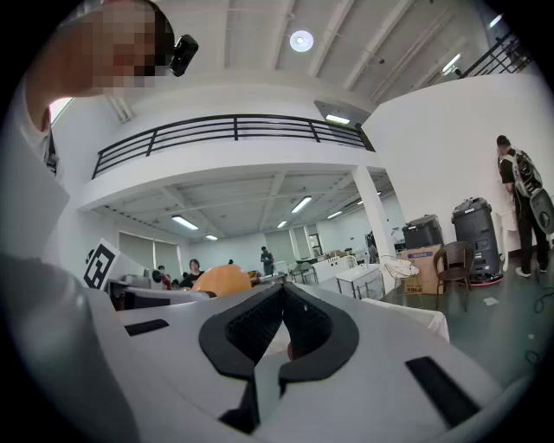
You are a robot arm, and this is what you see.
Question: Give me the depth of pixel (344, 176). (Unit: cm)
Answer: 297.6 cm

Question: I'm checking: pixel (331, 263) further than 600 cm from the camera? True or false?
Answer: False

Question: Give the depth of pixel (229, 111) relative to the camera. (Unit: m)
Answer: 2.046 m

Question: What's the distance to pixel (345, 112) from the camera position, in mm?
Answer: 4407 mm

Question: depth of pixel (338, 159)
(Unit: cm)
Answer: 197.8 cm

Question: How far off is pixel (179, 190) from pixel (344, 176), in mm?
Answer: 3614 mm

